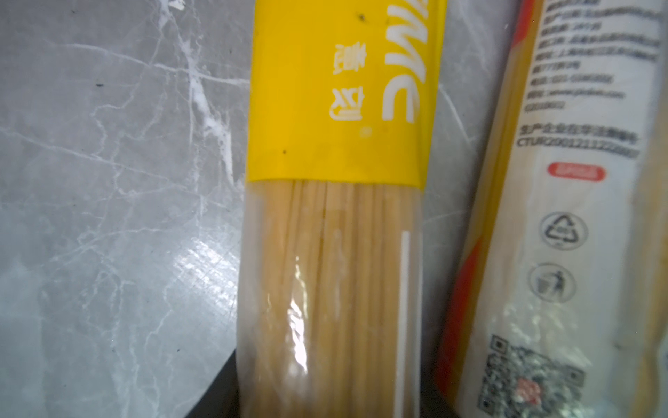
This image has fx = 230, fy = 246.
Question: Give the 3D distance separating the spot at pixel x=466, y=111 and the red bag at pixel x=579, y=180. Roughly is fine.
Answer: 5 cm

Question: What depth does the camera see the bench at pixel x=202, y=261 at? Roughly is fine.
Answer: 11 cm

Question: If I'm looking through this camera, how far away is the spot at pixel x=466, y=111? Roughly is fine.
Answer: 11 cm

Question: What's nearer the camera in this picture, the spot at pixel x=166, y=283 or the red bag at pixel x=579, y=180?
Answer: the red bag at pixel x=579, y=180

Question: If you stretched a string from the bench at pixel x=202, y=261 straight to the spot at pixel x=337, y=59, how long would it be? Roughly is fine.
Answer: 10 cm

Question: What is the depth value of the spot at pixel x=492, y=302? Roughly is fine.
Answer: 8 cm

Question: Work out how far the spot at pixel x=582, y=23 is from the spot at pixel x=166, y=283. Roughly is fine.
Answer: 19 cm

